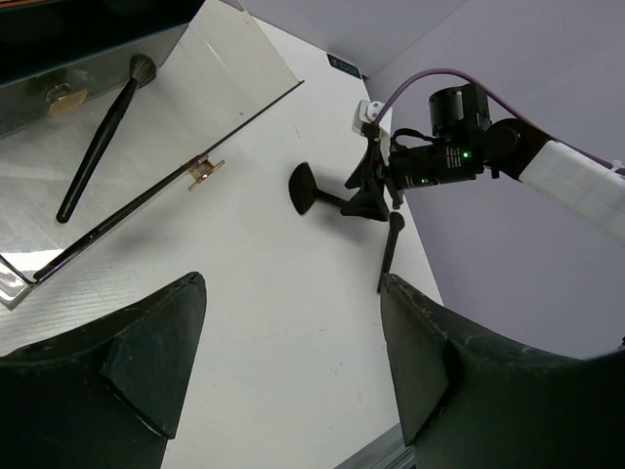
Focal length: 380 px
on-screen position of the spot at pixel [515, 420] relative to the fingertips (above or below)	Below.
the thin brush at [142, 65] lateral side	Left.
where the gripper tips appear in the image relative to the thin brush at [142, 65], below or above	Below.
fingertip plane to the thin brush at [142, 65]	24.7cm.
